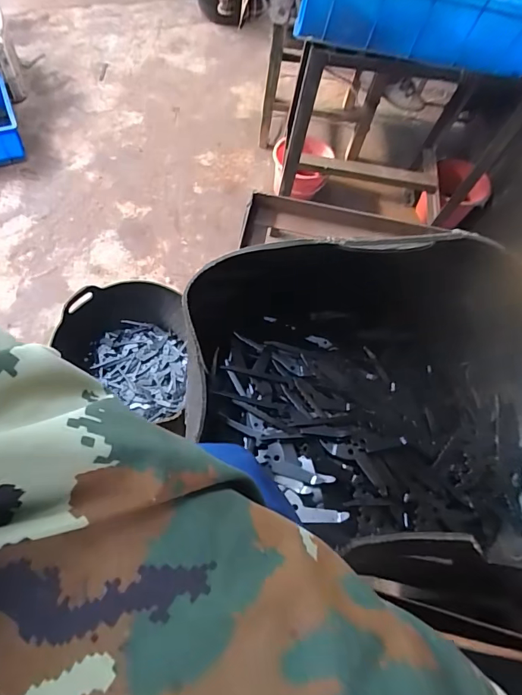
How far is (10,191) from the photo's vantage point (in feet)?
5.129

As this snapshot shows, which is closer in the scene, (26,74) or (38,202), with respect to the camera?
(38,202)

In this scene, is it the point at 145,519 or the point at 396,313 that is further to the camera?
the point at 396,313

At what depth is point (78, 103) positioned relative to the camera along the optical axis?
1.897 meters

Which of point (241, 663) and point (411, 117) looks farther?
point (411, 117)

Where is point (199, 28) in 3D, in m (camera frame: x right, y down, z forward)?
(-0.334, -1.696, 2.218)

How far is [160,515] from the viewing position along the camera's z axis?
0.157 m

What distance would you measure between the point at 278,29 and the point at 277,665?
64.16 inches

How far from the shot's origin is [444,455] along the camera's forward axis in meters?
0.498

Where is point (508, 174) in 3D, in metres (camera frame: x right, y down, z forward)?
(0.791, -0.565, 1.489)

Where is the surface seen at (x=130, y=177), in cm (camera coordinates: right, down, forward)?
(-52.3, -67.8, 164.6)

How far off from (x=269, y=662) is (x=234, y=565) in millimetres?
32

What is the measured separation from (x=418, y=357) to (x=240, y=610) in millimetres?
494

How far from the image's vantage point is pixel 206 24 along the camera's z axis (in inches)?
87.70

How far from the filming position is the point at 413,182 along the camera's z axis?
1499 millimetres

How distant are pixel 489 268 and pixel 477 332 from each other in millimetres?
82

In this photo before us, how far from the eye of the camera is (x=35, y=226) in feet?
4.869

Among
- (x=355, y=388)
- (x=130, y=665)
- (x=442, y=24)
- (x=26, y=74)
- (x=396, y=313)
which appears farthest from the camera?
(x=26, y=74)

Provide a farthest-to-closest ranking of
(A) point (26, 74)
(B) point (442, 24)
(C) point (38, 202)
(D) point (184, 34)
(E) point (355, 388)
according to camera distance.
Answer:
(D) point (184, 34)
(A) point (26, 74)
(C) point (38, 202)
(B) point (442, 24)
(E) point (355, 388)

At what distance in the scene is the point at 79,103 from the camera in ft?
6.214

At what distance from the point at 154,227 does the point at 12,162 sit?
2.268 feet

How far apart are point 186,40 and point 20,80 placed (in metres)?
0.892

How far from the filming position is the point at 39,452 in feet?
0.434
